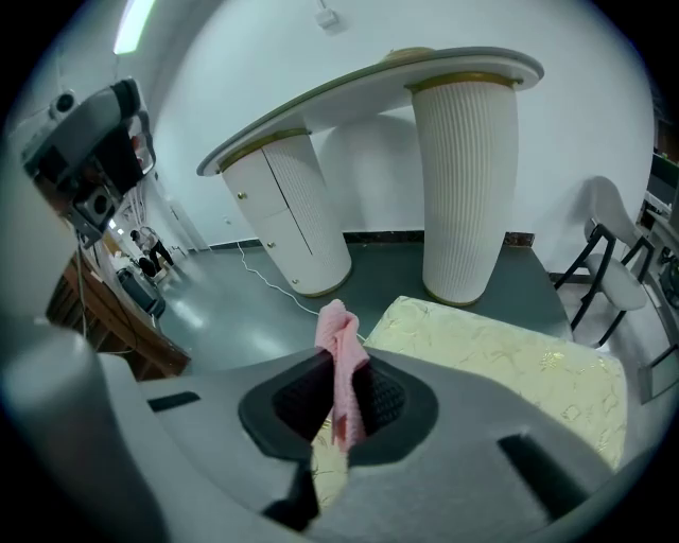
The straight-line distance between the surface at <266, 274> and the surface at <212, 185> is 121 cm.
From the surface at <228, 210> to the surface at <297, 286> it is 141 cm.
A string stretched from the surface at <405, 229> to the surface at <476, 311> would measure 61 cm.
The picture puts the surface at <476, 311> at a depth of 52 cm.
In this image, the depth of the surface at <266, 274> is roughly 118 cm.
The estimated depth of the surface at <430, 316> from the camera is 16 cm.
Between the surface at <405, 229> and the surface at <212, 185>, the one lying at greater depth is the surface at <212, 185>.
